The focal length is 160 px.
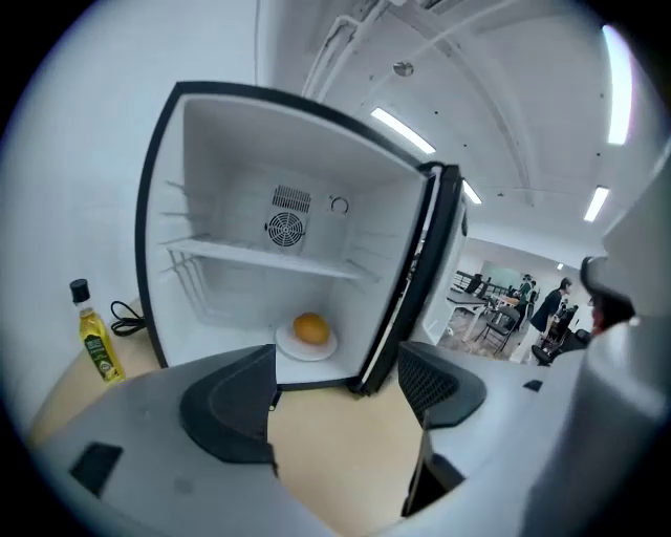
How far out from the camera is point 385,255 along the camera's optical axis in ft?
0.90

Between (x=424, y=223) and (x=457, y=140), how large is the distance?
149.14 inches

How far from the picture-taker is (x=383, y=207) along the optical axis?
290mm

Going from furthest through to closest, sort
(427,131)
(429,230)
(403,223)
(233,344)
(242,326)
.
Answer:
1. (427,131)
2. (242,326)
3. (233,344)
4. (403,223)
5. (429,230)

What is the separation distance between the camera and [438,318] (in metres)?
0.46

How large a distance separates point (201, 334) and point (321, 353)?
267mm

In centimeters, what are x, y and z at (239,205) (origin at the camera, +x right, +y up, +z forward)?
(-21.3, 13.7, 30.0)

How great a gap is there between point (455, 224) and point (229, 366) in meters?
0.29

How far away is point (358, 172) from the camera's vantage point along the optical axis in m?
0.26

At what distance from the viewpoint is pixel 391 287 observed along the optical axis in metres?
0.25

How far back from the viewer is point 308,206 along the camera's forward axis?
35.2 cm

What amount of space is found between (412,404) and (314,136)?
0.28 metres

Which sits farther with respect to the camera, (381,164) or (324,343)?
(324,343)

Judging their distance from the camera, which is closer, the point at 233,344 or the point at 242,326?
the point at 233,344

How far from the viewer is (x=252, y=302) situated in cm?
38.6

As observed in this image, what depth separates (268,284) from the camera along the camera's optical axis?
0.39 metres

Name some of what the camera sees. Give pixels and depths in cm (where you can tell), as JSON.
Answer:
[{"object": "single shelf", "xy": [262, 257], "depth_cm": 22.7}, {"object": "small bottle", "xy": [96, 341]}, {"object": "black cable", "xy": [128, 314]}, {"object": "orange", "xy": [310, 328], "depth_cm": 35.2}, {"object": "white plate", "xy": [295, 347], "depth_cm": 33.2}]

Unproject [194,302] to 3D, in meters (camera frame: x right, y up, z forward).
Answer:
(-0.298, -0.073, 0.260)
